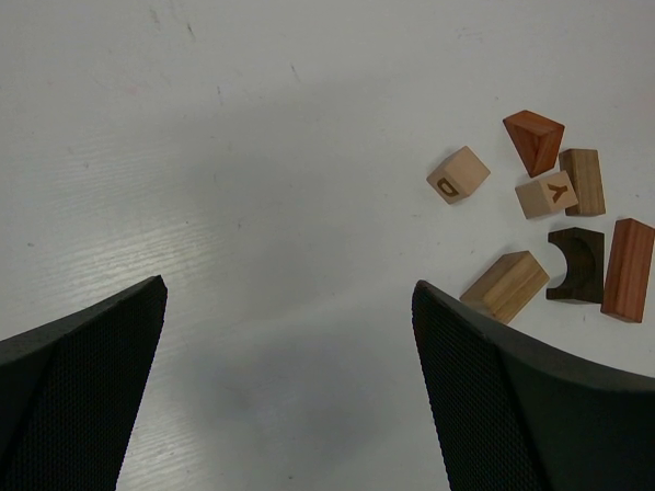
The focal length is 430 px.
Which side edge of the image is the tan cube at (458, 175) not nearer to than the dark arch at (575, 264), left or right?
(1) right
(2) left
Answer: 1
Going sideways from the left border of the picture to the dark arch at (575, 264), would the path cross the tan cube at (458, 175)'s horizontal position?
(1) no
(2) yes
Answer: 2
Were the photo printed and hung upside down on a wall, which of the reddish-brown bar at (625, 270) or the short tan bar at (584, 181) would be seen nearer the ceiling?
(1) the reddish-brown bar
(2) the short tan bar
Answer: 1
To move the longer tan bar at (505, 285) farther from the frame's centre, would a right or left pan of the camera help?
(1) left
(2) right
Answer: 1
